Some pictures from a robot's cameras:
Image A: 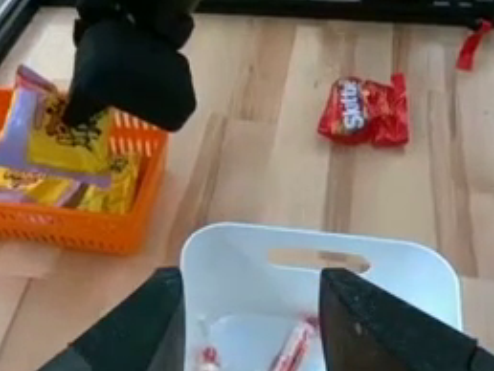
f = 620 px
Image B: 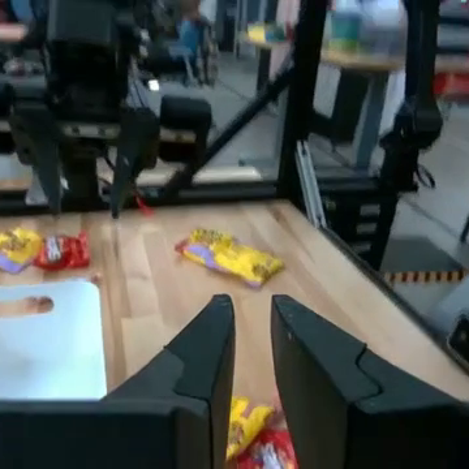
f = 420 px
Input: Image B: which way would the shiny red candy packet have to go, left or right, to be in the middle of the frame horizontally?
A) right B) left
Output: A
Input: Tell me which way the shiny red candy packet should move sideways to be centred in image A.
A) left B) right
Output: A
